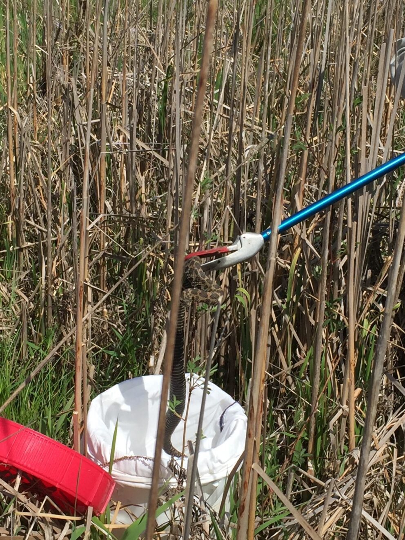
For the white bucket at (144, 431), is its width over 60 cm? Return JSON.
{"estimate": false}

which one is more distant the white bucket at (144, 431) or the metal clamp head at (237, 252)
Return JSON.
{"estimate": "white bucket"}

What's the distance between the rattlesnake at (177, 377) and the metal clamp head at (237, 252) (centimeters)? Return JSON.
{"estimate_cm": 32.8}

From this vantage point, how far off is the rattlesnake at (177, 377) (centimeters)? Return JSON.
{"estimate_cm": 171.0}

